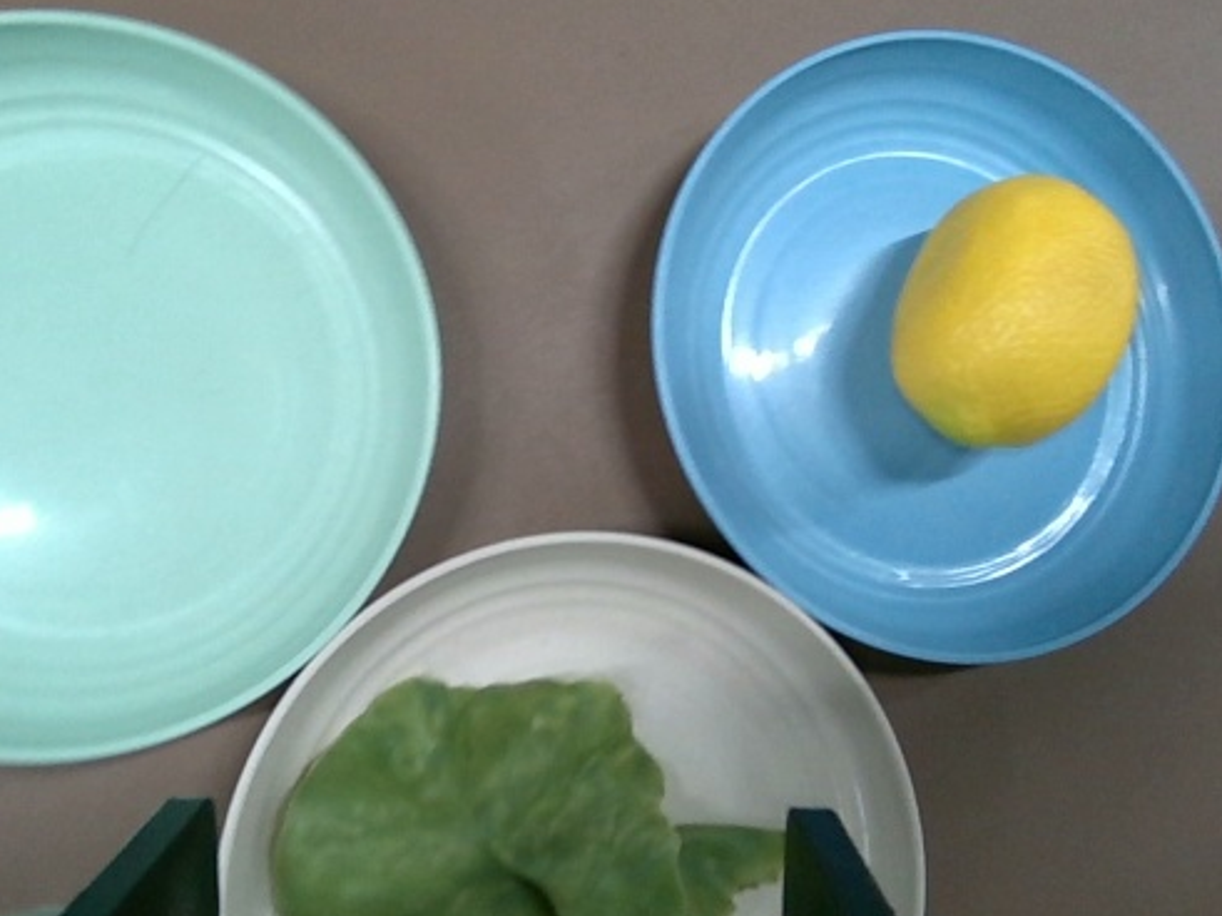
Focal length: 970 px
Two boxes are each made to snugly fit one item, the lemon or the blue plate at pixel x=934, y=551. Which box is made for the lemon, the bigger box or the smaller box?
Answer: The smaller box
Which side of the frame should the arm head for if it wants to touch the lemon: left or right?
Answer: Right
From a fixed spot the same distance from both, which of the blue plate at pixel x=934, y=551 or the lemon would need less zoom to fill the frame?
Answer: The blue plate
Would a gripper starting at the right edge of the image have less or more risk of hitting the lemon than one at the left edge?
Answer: More
